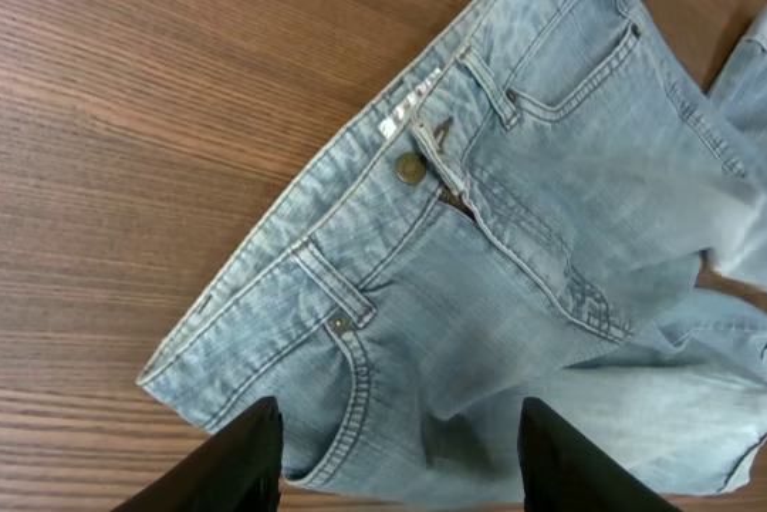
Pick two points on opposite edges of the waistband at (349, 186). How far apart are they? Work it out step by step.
Actual span ≈ 6.4 cm
Edge pixels: (314, 158), (411, 235)
Span in the image = sqrt((411 - 314)^2 + (235 - 158)^2) = 124 px
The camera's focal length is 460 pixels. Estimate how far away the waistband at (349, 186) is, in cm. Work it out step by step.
Depth = focal length * actual span / span in the image = 460 * 6.4 / 124 = 23.7 cm
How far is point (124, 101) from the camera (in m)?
0.205
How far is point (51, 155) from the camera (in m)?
0.197
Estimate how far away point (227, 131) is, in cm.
22.4
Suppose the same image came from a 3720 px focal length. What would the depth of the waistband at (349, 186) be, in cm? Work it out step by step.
Depth = focal length * actual span / span in the image = 3720 * 6.4 / 124 = 192.0 cm
